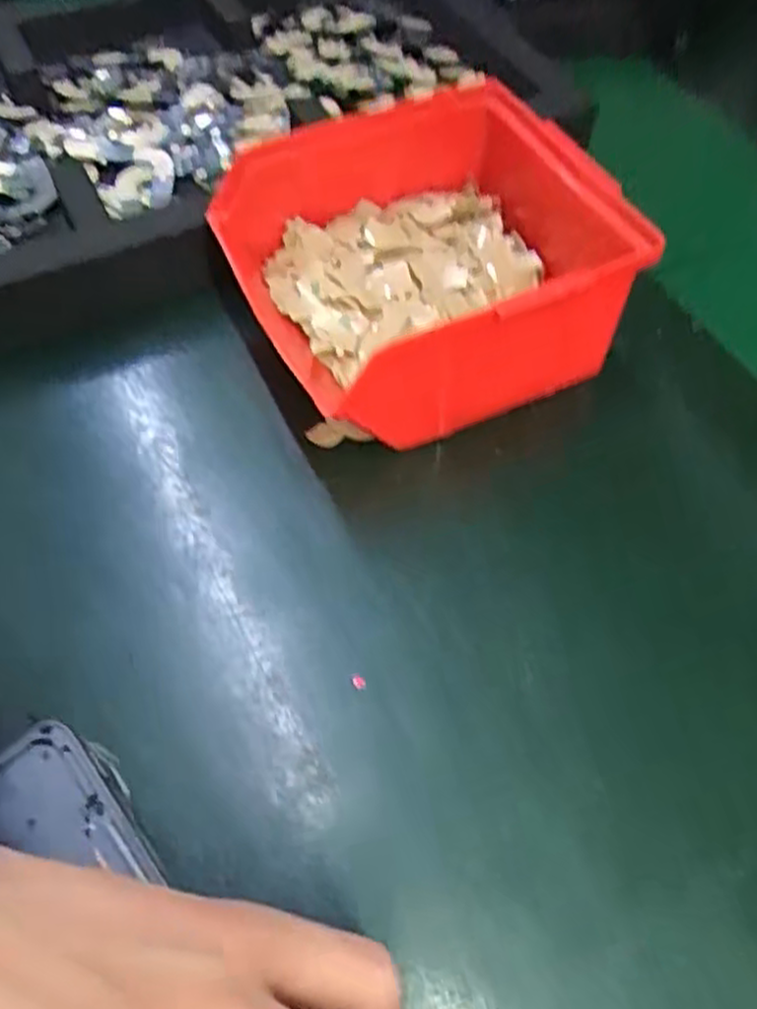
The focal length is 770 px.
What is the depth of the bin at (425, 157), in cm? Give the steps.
Opposite edges: (261, 329), (617, 182)
Real span ≈ 15.4 cm
Span in pixels = sqrt((617 - 261)^2 + (329 - 182)^2) = 385 px
Depth = focal length * real span / span in pixels = 770 * 15.4 / 385 = 30.8 cm
